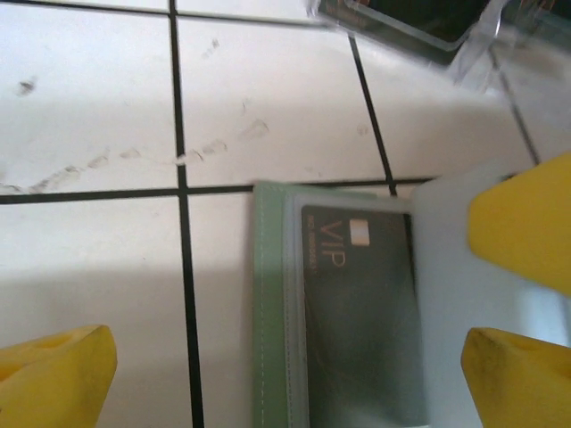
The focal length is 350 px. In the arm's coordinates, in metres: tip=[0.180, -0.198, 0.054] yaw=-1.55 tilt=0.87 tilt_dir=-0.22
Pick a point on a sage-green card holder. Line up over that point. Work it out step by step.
Sage-green card holder: at (269, 304)
Where the gripper would land: (257, 348)
Gap right in the image: about 0.004 m
Gap up in the image: about 0.016 m
Image right, in the arm's axes = (cos(yaw), sin(yaw)) = (cos(-1.55), sin(-1.55)) = (0.021, -1.000)
Image up, in the arm's axes = (-sin(yaw), cos(yaw)) = (1.000, 0.021)
Move = gap right * image right + gap up * image up = 0.004 * (0.021, -1.000) + 0.016 * (1.000, 0.021) = (0.016, -0.004) m
Goal = tip + move = (0.180, -0.198) + (0.016, -0.004) = (0.196, -0.202) m
Length of the move = sqrt(0.016^2 + (-0.004)^2) = 0.016 m
Already lined up (within 0.02 m)? 0.016 < 0.02, so yes
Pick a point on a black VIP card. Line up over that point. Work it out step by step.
Black VIP card: at (357, 322)
Where the gripper would land: (257, 348)
Gap right in the image: about 0.039 m
Gap up in the image: about 0.009 m
Image right, in the arm's axes = (cos(yaw), sin(yaw)) = (cos(-1.55), sin(-1.55)) = (0.021, -1.000)
Image up, in the arm's axes = (-sin(yaw), cos(yaw)) = (1.000, 0.021)
Move = gap right * image right + gap up * image up = 0.039 * (0.021, -1.000) + 0.009 * (1.000, 0.021) = (0.010, -0.039) m
Goal = tip + move = (0.180, -0.198) + (0.010, -0.039) = (0.190, -0.237) m
Length of the move = sqrt(0.010^2 + (-0.039)^2) = 0.040 m
Already lined up (within 0.02 m)? 0.040 >= 0.02, so no
